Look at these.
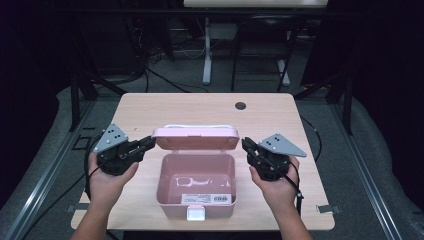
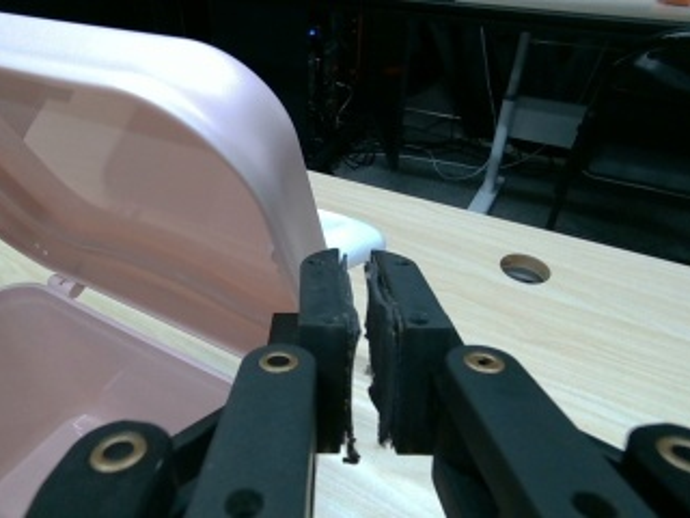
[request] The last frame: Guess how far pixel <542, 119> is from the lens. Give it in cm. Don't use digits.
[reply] One hundred sixty-one centimetres
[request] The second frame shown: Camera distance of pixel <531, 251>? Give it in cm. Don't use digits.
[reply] Fifty-two centimetres
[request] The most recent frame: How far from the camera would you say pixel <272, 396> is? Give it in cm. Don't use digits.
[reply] Six centimetres
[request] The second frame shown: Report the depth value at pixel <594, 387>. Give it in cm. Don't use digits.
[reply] Thirty-eight centimetres
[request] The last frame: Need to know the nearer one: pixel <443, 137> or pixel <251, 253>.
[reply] Pixel <251, 253>
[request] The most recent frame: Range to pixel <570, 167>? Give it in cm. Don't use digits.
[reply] One hundred twenty-one centimetres
